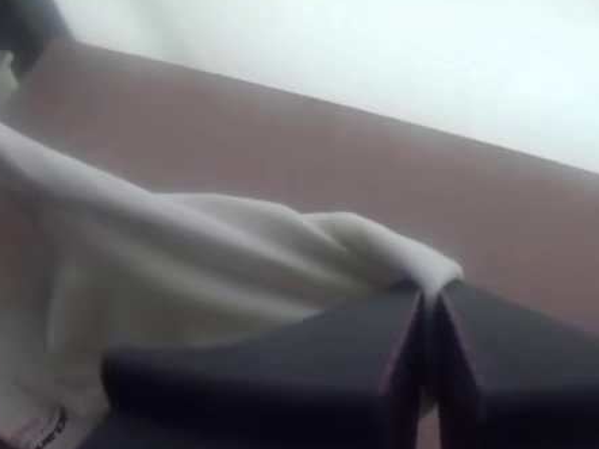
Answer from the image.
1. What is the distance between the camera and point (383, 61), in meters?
0.510 m
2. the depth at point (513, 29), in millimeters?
385 mm
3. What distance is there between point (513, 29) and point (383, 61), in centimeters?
16.5 cm
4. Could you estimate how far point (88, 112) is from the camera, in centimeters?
52.8 cm
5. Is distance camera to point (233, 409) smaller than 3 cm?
No
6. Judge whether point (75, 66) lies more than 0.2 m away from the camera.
Yes
